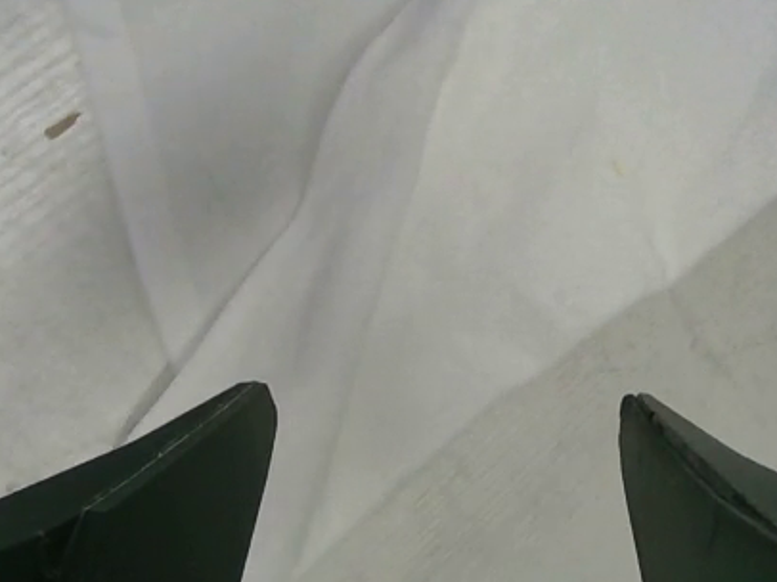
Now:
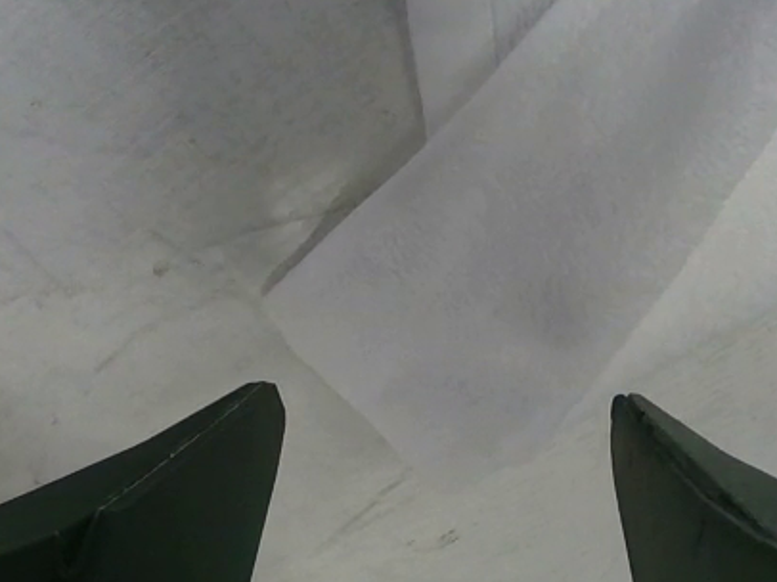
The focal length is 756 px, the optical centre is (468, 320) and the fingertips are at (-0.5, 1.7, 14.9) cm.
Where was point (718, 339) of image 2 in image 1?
[415, 488]
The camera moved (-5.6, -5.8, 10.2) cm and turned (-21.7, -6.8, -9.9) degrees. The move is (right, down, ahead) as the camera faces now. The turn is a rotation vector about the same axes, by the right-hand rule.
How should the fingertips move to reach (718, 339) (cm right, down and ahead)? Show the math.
Match in image 1: (415, 488)
Lens distortion: small
With the camera's turn undone = (415, 488) rotated by (21.7, 6.8, 9.9) degrees = (503, 195)
Shift in x = 503 − 718 = -215 px
Pixels from centre = 503 − 468 = 35 px
Depth = (focal length × move right − pixels from centre × move ahead) ÷ shift = (756 × (-5.6) − 35 × 10.2) ÷ (-215) = (-4233.6 − 357) ÷ (-215) = -4590.6 ÷ (-215) = 21.4 cm
Right of the camera = (x − centre x) × depth ÷ focal length = (718 − 468) × 21.4 ÷ 756 = 7.1 cm
Down from the camera = (y − centre y) × depth ÷ focal length = (339 − 320) × 21.4 ÷ 756 = 0.5 cm
From the fingertips = (right, down, depth) − fingertips = (7.1, 0.5, 21.4) − (-0.5, 1.7, 14.9) = (7.6, -1.2, 6.5) cm
Is that point where the fingertips would close? no
